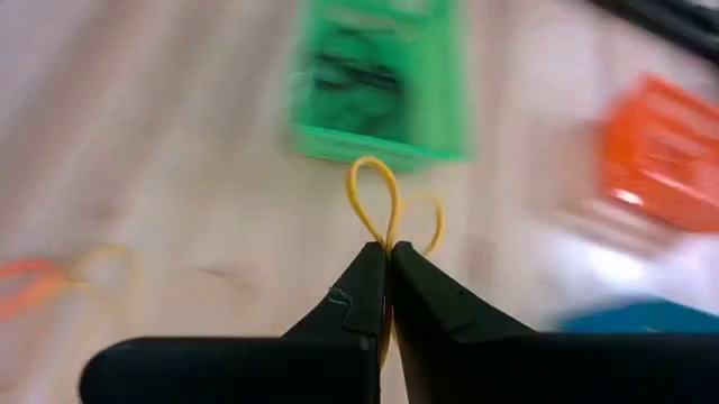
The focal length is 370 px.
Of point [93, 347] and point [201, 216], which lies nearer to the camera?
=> Point [93, 347].
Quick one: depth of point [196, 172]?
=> 23.0 cm.
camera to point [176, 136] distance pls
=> 23.4 cm.
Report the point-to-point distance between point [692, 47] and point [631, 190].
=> 31.1 cm.
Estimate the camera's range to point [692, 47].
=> 47.0 cm.
